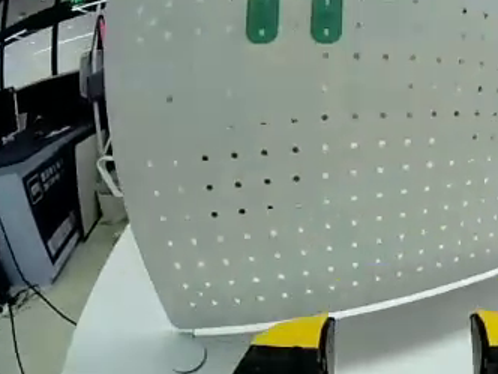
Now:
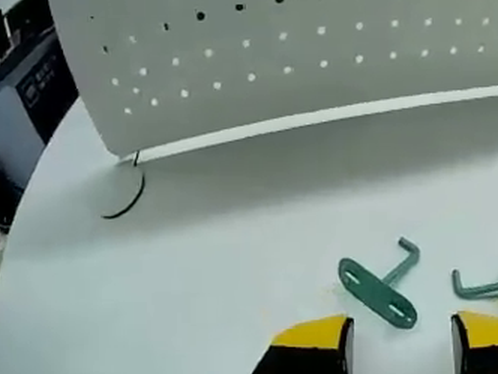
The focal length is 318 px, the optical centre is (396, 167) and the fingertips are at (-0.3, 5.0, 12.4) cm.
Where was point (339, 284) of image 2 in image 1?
out of view
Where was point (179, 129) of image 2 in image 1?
[229, 313]
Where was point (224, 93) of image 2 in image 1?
[261, 286]
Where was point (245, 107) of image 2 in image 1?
[276, 301]
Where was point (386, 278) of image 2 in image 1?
out of view
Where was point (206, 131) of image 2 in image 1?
[248, 315]
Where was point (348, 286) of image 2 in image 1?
out of view
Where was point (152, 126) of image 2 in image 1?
[209, 309]
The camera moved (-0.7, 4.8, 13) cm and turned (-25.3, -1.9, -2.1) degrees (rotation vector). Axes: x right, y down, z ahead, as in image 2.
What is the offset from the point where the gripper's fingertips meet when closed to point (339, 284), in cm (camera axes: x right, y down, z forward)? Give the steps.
In image 1: out of view, so can't triangulate
Depth ≈ 15.1 cm
Right of the camera ≈ -2.9 cm
Down from the camera ≈ 5.9 cm
From the fingertips = (right, down, depth) − fingertips = (-2.9, 5.9, 15.1) − (-0.3, 5.0, 12.4) = (-2.6, 0.9, 2.7) cm
Between the fingers? no
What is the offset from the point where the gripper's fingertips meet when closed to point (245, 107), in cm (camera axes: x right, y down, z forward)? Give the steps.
In image 1: (276, 301)
Lens distortion: large, but it has little effect on this depth
Corrected for the turn = (276, 301) rotated by (25.3, 1.9, 2.1) degrees = (295, 149)
Disparity in x = 295 − 245 = 50 px
Pixels from centre = 295 − 396 = -101 px
Depth = (focal length × move right − pixels from centre × move ahead) ÷ disparity = (318 × (-0.7) − (-101) × 13) ÷ 50 = (-222.6 − (-1313)) ÷ 50 = 1090.4 ÷ 50 = 21.8 cm
Right of the camera ≈ -11.5 cm
Down from the camera ≈ -4.6 cm
From the fingertips = (right, down, depth) − fingertips = (-11.5, -4.6, 21.8) − (-0.3, 5.0, 12.4) = (-11.2, -9.6, 9.4) cm
Between the fingers? no
